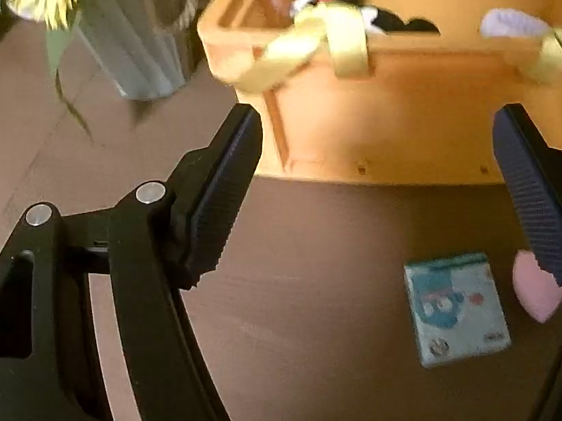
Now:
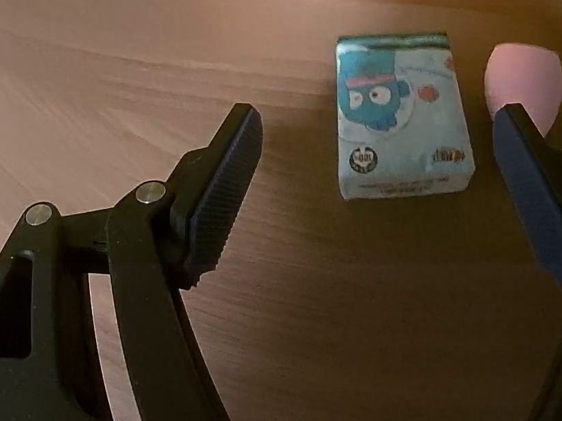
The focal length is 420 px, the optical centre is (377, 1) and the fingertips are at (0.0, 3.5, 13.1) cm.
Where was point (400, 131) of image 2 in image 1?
[460, 325]
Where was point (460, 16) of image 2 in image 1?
[489, 221]
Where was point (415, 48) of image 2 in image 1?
[464, 265]
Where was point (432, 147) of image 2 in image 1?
[482, 333]
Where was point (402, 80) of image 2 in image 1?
[457, 291]
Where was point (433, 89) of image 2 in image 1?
[479, 295]
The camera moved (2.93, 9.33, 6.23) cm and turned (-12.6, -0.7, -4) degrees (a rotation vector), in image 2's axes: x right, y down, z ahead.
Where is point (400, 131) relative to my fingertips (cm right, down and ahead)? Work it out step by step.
In image 1: (460, 325)
Lens distortion: too large to triangulate
Depth ~ 15.4 cm
Right of the camera = (x - centre x) * depth / focal length = (400 - 377) * 15.4 / 420 = 0.8 cm
Down from the camera = (y - centre y) * depth / focal length = (131 - 1) * 15.4 / 420 = 4.8 cm
From the fingertips = (right, down, depth) - fingertips = (0.8, 4.8, 15.4) - (0.0, 3.5, 13.1) = (0.8, 1.3, 2.3) cm
Would the fingertips close on that exact spot? no
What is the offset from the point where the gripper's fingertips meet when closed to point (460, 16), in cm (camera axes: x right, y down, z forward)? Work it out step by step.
In image 1: (489, 221)
Lens distortion: too large to triangulate
Depth ~ 23.6 cm
Right of the camera = (x - centre x) * depth / focal length = (460 - 377) * 23.6 / 420 = 4.7 cm
Down from the camera = (y - centre y) * depth / focal length = (16 - 1) * 23.6 / 420 = 0.8 cm
From the fingertips = (right, down, depth) - fingertips = (4.7, 0.8, 23.6) - (0.0, 3.5, 13.1) = (4.7, -2.7, 10.5) cm
Would the fingertips close on that exact spot? no
